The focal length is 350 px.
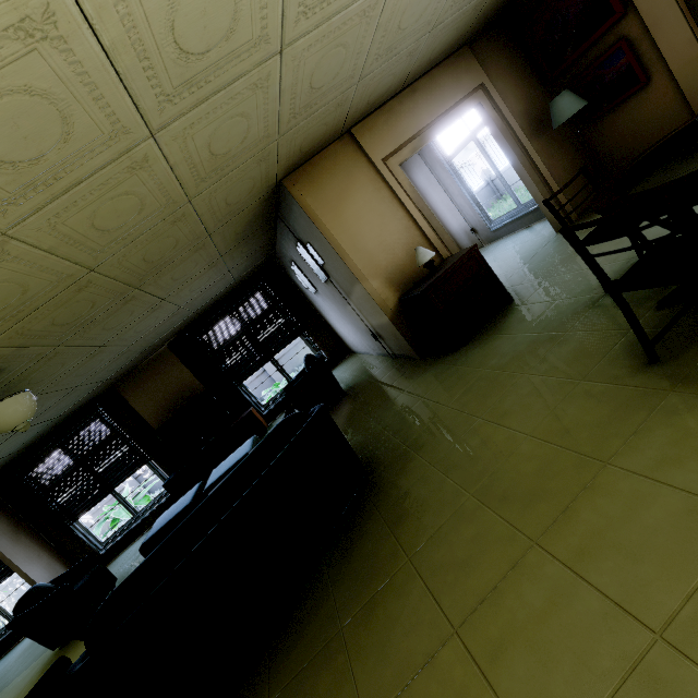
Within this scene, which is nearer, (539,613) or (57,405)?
(539,613)

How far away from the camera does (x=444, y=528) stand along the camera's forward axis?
1.95 m

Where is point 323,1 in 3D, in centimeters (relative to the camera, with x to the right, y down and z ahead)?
(-16, -215, 216)

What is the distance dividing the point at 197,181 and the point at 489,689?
3.54m

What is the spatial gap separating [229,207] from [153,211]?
1.11 metres

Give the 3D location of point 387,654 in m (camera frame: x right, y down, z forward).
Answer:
(0.17, 1.37, 1.57)

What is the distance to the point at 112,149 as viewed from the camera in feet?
6.53

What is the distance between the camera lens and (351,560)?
7.40 feet

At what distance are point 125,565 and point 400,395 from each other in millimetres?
6066

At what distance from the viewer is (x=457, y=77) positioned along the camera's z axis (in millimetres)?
4555

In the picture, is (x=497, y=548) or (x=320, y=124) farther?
(x=320, y=124)

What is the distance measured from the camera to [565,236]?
177 centimetres

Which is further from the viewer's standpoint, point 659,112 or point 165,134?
point 659,112

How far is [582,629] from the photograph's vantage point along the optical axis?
118 cm

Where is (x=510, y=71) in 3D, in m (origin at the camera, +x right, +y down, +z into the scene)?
(2.22, -3.80, 4.77)

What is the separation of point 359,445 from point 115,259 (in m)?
2.86

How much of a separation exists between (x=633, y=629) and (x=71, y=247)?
3553 mm

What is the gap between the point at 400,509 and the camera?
234 cm

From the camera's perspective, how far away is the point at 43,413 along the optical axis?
18.0 feet

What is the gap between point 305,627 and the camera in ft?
6.70

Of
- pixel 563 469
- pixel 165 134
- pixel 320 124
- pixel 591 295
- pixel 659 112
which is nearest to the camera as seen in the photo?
pixel 563 469

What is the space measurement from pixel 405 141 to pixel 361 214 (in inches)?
43.5

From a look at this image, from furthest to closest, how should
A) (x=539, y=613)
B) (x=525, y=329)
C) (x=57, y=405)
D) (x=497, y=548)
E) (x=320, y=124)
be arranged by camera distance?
(x=57, y=405), (x=320, y=124), (x=525, y=329), (x=497, y=548), (x=539, y=613)
